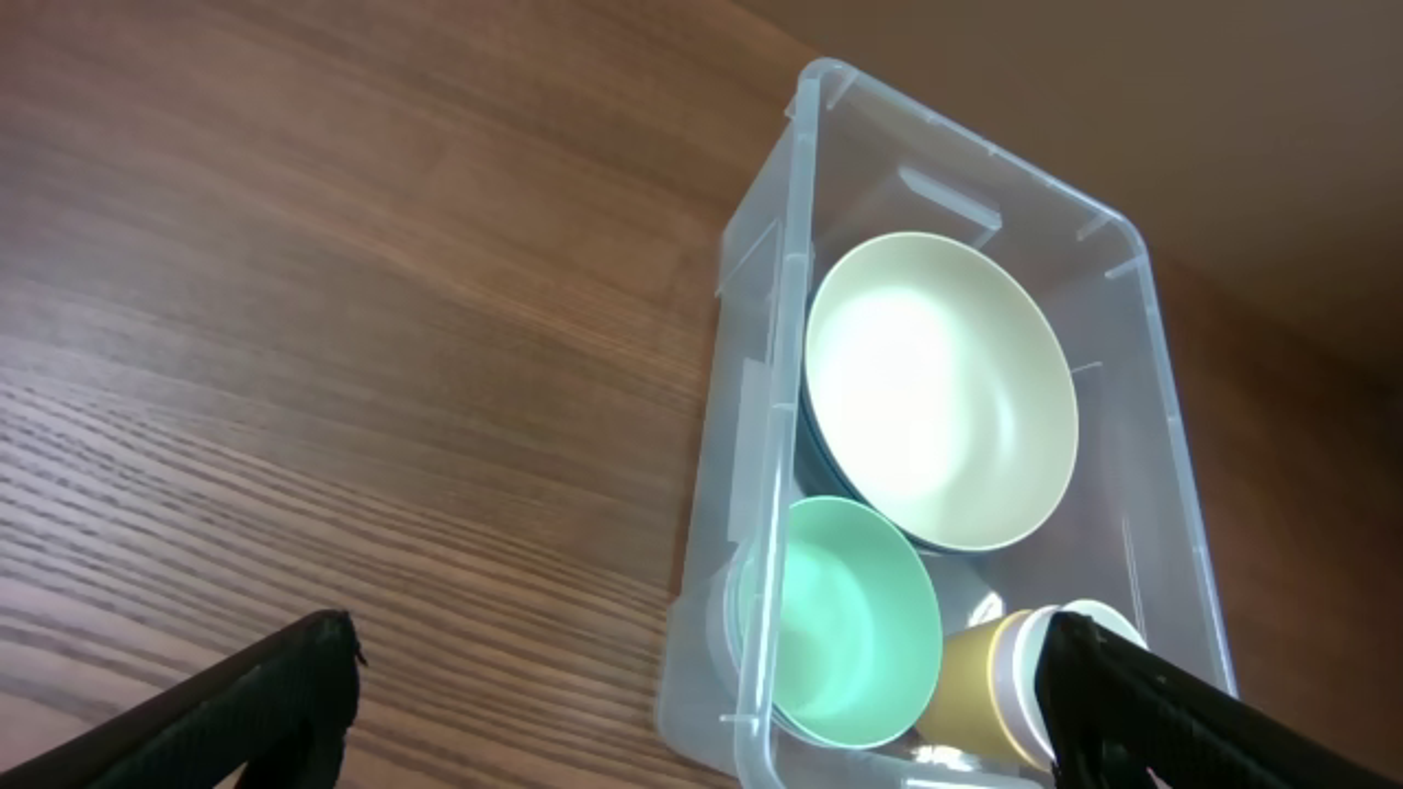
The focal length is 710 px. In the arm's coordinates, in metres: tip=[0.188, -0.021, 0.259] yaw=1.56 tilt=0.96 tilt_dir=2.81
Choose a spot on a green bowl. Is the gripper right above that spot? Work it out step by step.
Green bowl: pixel (860, 612)
Going straight down, the gripper lands at: (449, 699)
Offset right in the image ≈ 0.211 m
Offset up in the image ≈ 0.049 m
Image right, in the arm's axes = (cos(yaw), sin(yaw)) = (cos(1.56), sin(1.56)) = (0.011, 1.000)
Image up, in the arm's axes = (-sin(yaw), cos(yaw)) = (-1.000, 0.011)
Move = offset right × image right + offset up × image up = 0.211 × (0.011, 1.000) + 0.049 × (-1.000, 0.011) = (-0.047, 0.212) m
Target = tip + move = (0.188, -0.021) + (-0.047, 0.212) = (0.141, 0.191) m
Distance to move = √((-0.047)² + 0.212²) = 0.217 m
Lined up (within 0.02 m)? 0.217 ≥ 0.02, so no
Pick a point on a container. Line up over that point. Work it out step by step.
Container: pixel (873, 172)
Going straight down, the gripper lands at: (449, 699)
Offset right in the image ≈ 0.207 m
Offset up in the image ≈ 0.318 m
Image right, in the arm's axes = (cos(yaw), sin(yaw)) = (cos(1.56), sin(1.56)) = (0.011, 1.000)
Image up, in the arm's axes = (-sin(yaw), cos(yaw)) = (-1.000, 0.011)
Move = offset right × image right + offset up × image up = 0.207 × (0.011, 1.000) + 0.318 × (-1.000, 0.011) = (-0.316, 0.210) m
Target = tip + move = (0.188, -0.021) + (-0.316, 0.210) = (-0.128, 0.189) m
Distance to move = √((-0.316)² + 0.210²) = 0.379 m
Lined up already (within 0.02 m)? 0.379 ≥ 0.02, so no
